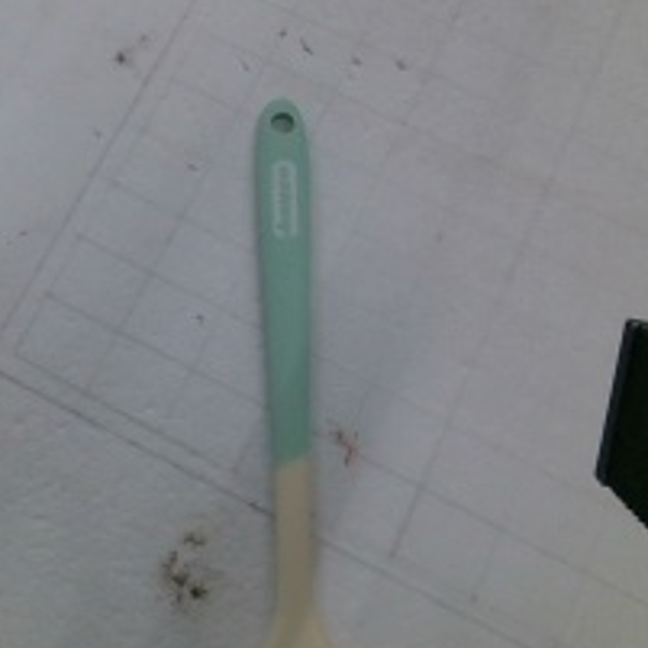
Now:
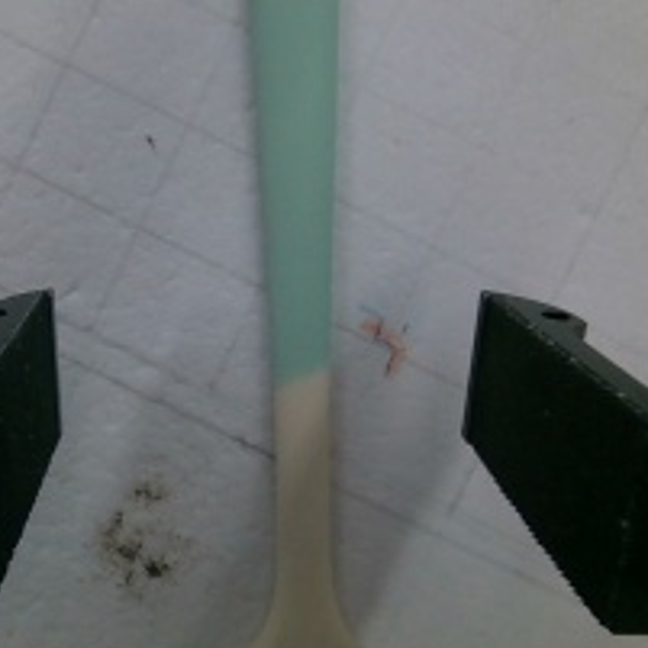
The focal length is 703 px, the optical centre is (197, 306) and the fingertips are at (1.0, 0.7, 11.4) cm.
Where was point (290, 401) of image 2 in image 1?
[283, 479]
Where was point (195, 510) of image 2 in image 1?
[223, 552]
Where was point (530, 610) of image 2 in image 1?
[448, 629]
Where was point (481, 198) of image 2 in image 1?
[401, 355]
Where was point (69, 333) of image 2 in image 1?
[145, 433]
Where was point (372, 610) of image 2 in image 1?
[342, 626]
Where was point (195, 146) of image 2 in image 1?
[226, 322]
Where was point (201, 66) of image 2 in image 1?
[230, 275]
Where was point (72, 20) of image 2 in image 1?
[155, 248]
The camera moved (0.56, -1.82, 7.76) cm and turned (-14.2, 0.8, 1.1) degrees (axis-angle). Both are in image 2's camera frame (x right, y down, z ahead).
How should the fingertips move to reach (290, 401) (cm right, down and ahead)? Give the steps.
Same point in image 1: (283, 479)
Lens distortion: small
Corrected for the turn = (283, 479) rotated by (14.2, -0.8, -1.1) degrees = (272, 300)
Parallax in y = 300 − 401 = -101 px
Pixels from centre = 300 − 306 = -6 px
Depth = (focal length × move down − pixels from centre × move ahead) ÷ parallax = (703 × (-1.82) − (-6) × 7.76) ÷ (-101) = (-1279.46 − (-46.56)) ÷ (-101) = -1232.9 ÷ (-101) = 12.2 cm
Right of the camera = (x − centre x) × depth ÷ focal length = (290 − 197) × 12.2 ÷ 703 = 1.6 cm
Down from the camera = (y − centre y) × depth ÷ focal length = (401 − 306) × 12.2 ÷ 703 = 1.6 cm
Offset = (right, down, depth) − fingertips = (1.6, 1.6, 12.2) − (1.0, 0.7, 11.4) = (0.6, 0.9, 0.8) cm
Between the fingers? maybe
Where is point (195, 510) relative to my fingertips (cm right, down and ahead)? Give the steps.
Same point in image 1: (223, 552)
Lens distortion: small
Corrected for the turn = (223, 552) rotated by (14.2, -0.8, -1.1) degrees = (215, 368)
Parallax in y = 368 − 510 = -142 px
Pixels from centre = 368 − 306 = 62 px
Depth = (focal length × move down − pixels from centre × move ahead) ÷ parallax = (703 × (-1.82) − 62 × 7.76) ÷ (-142) = (-1279.46 − 481.12) ÷ (-142) = -1760.58 ÷ (-142) = 12.4 cm
Right of the camera = (x − centre x) × depth ÷ focal length = (195 − 197) × 12.4 ÷ 703 = 0.0 cm
Down from the camera = (y − centre y) × depth ÷ focal length = (510 − 306) × 12.4 ÷ 703 = 3.6 cm
Offset = (right, down, depth) − fingertips = (0.0, 3.6, 12.4) − (1.0, 0.7, 11.4) = (-1.0, 2.9, 1.0) cm
Between the fingers? no
